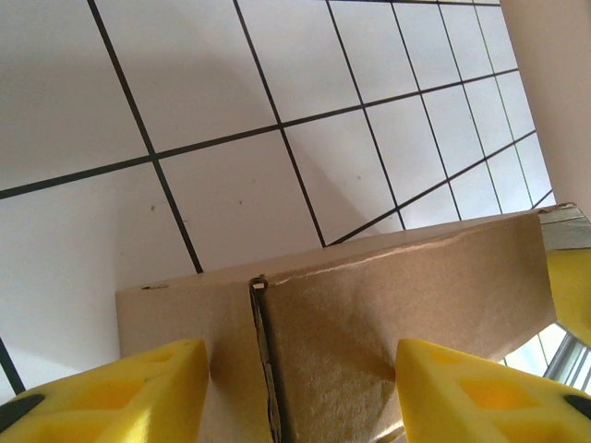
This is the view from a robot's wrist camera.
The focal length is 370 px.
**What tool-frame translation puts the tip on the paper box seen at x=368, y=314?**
1.7 centimeters right, 1.1 centimeters up and 0.3 centimeters forward in the gripper frame.

